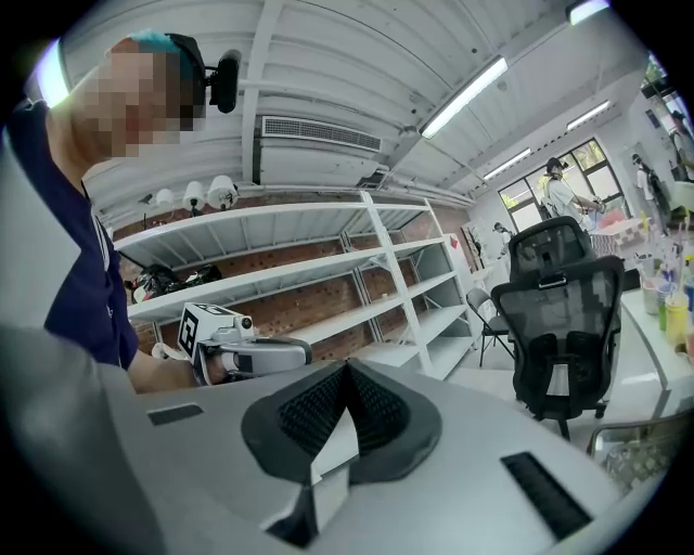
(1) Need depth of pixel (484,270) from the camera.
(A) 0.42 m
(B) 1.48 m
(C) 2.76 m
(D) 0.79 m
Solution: (C)
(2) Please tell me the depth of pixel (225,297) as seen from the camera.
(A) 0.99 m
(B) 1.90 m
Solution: (A)
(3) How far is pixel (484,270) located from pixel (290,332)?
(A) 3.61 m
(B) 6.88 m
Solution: (A)
